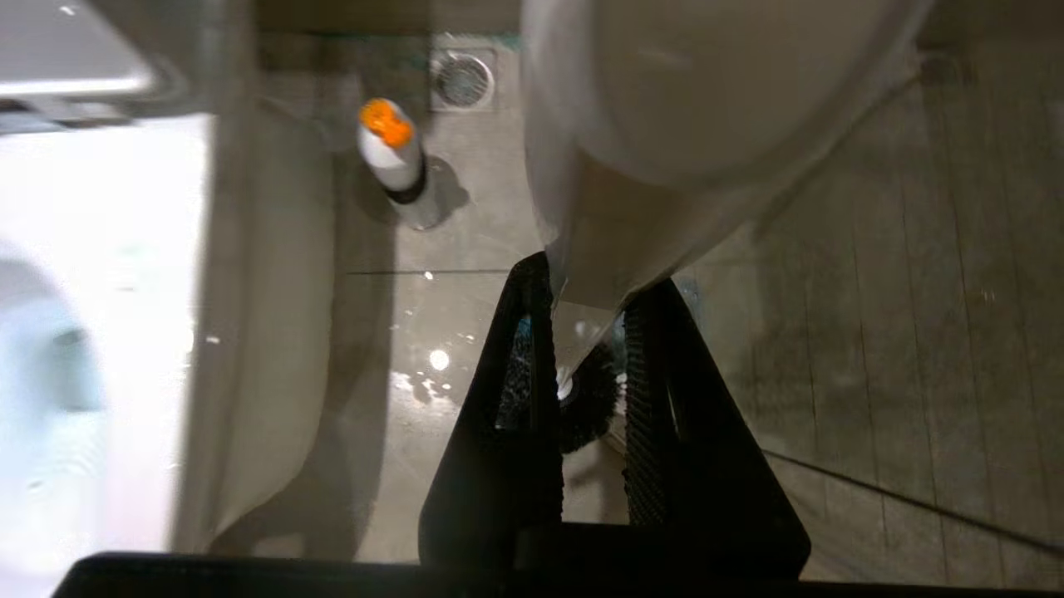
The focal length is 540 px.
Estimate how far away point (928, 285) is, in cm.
77.5
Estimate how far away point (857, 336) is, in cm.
76.1
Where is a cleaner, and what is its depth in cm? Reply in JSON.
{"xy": [389, 139], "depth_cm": 51.0}
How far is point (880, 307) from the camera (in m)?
0.768
